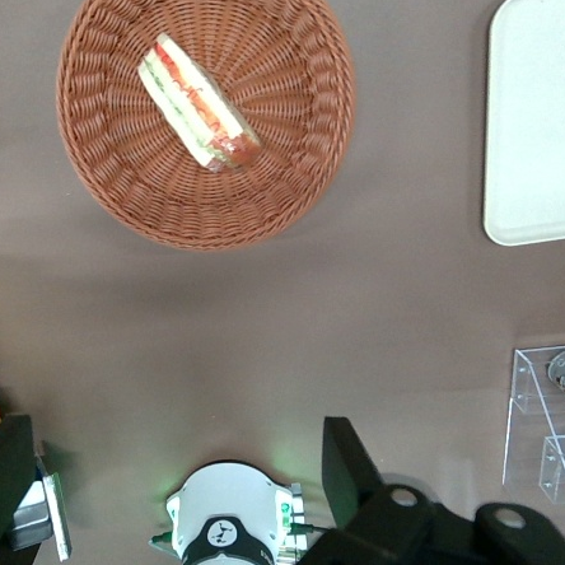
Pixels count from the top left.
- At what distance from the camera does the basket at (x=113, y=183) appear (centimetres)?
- Approx. 53.2 cm
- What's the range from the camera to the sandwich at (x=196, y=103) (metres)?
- Approx. 0.437 m
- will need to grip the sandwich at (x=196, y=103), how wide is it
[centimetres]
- Approx. 5.3 cm
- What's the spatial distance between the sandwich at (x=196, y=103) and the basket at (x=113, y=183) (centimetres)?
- Approx. 14.4 cm
